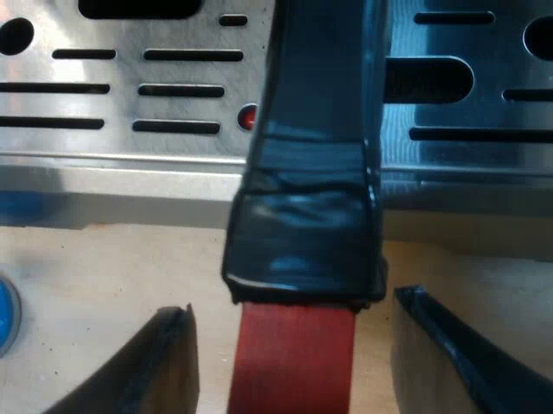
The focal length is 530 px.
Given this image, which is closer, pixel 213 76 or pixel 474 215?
pixel 474 215

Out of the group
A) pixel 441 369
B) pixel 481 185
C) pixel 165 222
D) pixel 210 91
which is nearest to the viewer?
pixel 441 369

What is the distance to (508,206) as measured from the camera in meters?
0.190

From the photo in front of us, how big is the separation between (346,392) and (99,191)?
0.162 meters

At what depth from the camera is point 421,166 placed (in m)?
0.194

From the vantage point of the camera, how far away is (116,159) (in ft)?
0.703

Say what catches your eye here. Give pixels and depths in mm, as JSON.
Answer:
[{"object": "slotted metal drip tray", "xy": [112, 103], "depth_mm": 219}]

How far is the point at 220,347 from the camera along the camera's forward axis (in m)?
0.247

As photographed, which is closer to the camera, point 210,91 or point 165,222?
point 210,91

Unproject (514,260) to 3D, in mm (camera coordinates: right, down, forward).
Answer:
(102, 19, 236)

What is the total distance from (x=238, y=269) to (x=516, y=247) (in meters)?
0.164

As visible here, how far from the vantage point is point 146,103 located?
0.713 ft

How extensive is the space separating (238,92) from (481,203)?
4.02 inches

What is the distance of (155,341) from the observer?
9.9 cm

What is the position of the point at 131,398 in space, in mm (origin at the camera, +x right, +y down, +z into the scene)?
(-23, 27, 79)

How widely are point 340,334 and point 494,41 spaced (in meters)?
0.159

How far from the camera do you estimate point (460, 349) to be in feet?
0.282

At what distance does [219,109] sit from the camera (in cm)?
21.2
